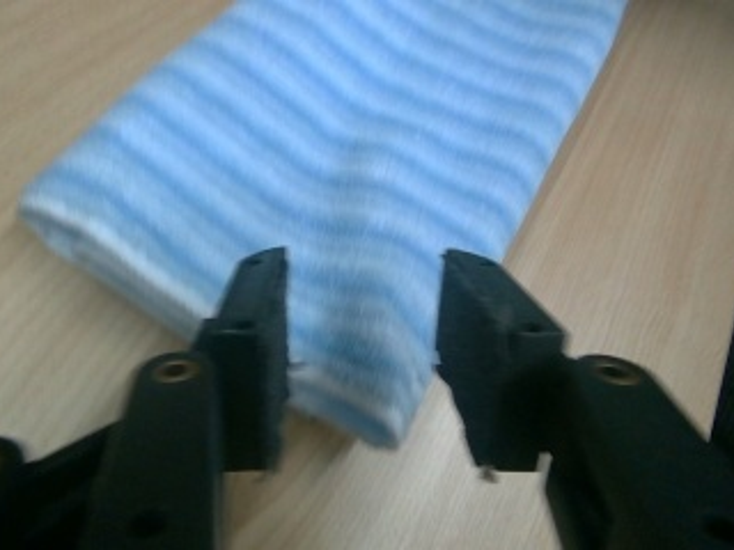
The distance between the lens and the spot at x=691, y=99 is 27 centimeters.
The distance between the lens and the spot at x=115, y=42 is 20 centimeters.
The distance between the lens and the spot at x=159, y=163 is 16 centimeters.
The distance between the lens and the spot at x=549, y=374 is 8 centimeters.
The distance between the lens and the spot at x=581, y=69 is 23 centimeters.
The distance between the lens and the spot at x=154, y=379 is 7 centimeters.
